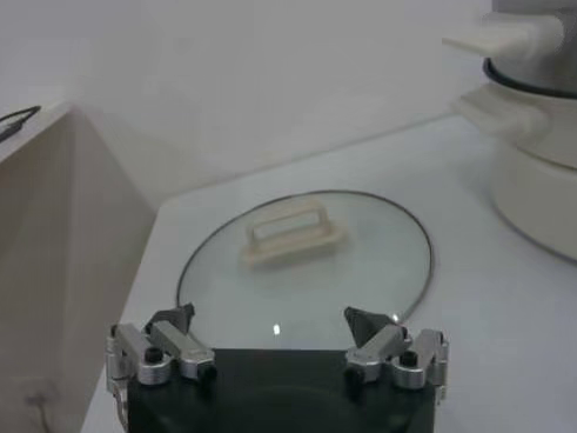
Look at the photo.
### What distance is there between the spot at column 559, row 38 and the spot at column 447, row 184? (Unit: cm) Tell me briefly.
The distance is about 23.7 cm.

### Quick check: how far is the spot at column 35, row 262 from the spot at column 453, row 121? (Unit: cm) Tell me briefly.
Somewhere around 76.1 cm.

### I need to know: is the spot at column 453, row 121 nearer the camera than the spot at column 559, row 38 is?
no

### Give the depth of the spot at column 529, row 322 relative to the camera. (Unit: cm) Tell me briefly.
30.8 cm from the camera.

